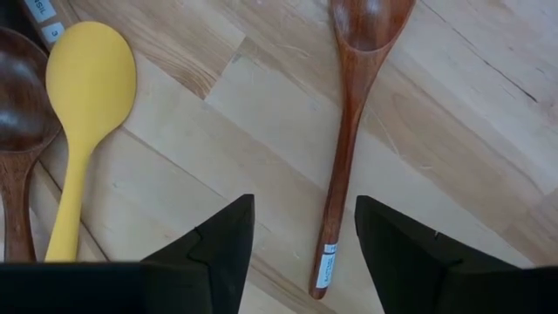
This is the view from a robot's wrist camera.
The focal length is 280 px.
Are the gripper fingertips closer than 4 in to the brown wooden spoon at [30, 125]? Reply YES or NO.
NO.

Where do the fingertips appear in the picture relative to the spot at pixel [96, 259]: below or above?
Above.

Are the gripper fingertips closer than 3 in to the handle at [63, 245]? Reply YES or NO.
NO.

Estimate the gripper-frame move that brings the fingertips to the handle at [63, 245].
5.9 in to the left, then 2.3 in down, then 2.1 in forward.

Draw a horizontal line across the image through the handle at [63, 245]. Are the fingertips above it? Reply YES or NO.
YES.

